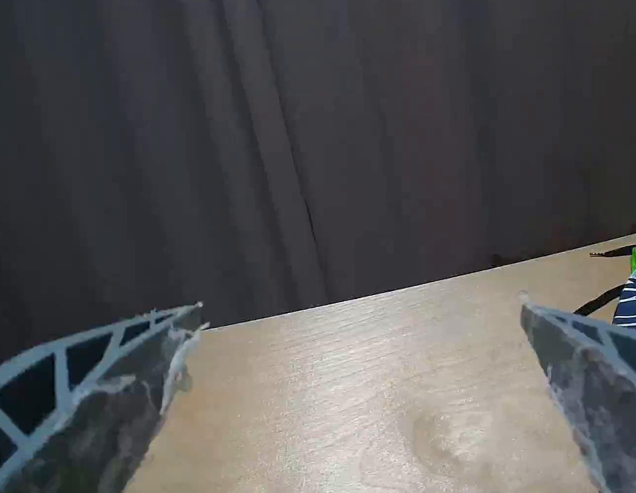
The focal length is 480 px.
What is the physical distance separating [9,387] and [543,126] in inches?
43.77

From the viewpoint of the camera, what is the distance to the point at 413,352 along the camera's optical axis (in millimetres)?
337

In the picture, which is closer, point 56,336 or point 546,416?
point 546,416

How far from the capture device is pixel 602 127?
3.234ft

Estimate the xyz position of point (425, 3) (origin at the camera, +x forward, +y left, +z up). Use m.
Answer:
(0.924, -0.220, 0.505)

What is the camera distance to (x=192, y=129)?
101.5 cm

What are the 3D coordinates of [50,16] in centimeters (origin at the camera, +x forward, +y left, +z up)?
(94.6, 57.7, 47.3)

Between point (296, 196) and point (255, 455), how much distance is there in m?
0.804

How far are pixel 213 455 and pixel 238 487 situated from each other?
0.115 feet

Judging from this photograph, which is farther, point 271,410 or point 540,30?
point 540,30

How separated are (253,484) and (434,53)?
918mm

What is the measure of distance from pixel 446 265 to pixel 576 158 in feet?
1.291

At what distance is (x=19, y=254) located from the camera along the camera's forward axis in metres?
1.132

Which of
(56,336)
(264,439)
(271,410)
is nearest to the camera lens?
(264,439)

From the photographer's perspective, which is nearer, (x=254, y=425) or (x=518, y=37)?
(x=254, y=425)

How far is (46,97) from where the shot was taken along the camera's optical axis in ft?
3.296

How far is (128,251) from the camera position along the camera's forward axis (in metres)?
1.119

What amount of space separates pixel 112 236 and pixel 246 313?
0.353 metres

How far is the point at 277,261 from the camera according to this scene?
111.5 cm

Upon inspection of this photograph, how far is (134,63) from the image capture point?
972 millimetres

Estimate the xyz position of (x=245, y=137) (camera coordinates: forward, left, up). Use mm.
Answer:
(1020, 160, 228)

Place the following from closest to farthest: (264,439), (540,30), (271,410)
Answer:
(264,439), (271,410), (540,30)

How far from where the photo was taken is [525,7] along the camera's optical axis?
0.910 meters
